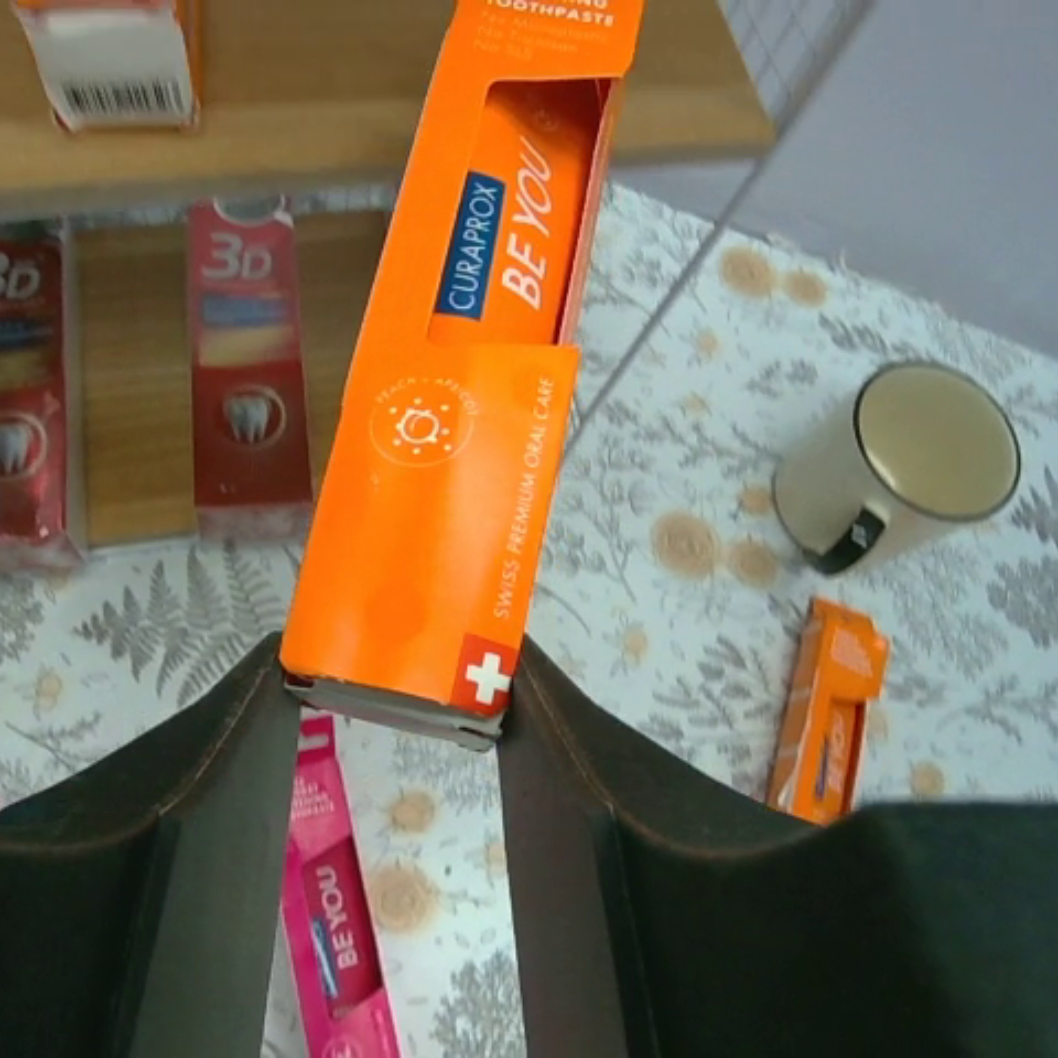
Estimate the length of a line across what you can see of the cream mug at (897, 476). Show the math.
Physical span ≈ 8.2 cm
Edge pixels: (862, 388), (924, 542)
Apparent span = √((924 − 862)² + (542 − 388)²) = 166 px
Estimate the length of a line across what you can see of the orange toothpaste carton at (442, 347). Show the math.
Physical span ≈ 3.4 cm
Edge pixels: (363, 330), (573, 377)
Apparent span = √((573 − 363)² + (377 − 330)²) = 215 px
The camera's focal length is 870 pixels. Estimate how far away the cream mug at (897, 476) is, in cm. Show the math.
Depth = focal length × physical span ÷ apparent span = 870 × 8.2 ÷ 166 = 43.0 cm
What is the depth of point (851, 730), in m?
0.438
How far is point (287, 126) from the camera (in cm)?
22.7
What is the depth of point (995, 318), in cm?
57.3
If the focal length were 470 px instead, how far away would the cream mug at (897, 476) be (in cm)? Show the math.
Depth = focal length × physical span ÷ apparent span = 470 × 8.2 ÷ 166 = 23.2 cm
